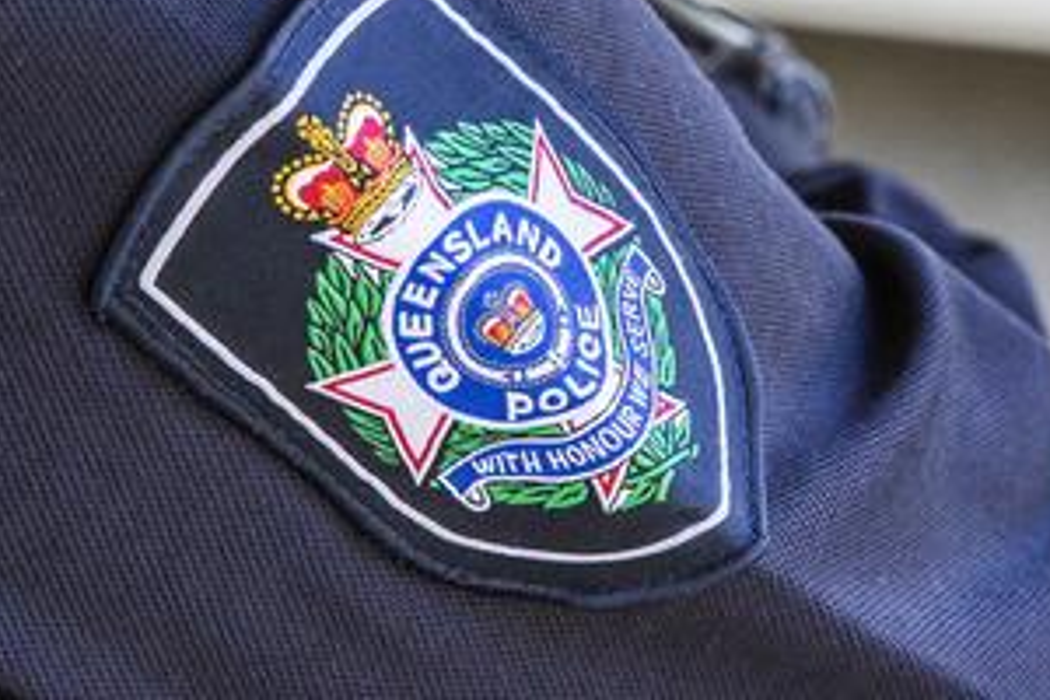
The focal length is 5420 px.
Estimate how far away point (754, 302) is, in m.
0.849
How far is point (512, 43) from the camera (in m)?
0.819
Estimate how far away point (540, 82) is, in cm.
81.8
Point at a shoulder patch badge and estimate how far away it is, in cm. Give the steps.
Position in the image: (453, 302)
Endpoints: (243, 85), (719, 568)
Apparent size = √((719 - 243)² + (568 - 85)²) = 678 px
Physical size ≈ 9.9 cm
Distance from the camera = focal length × physical size / apparent size = 5420 × 9.9 / 678 = 79.1 cm
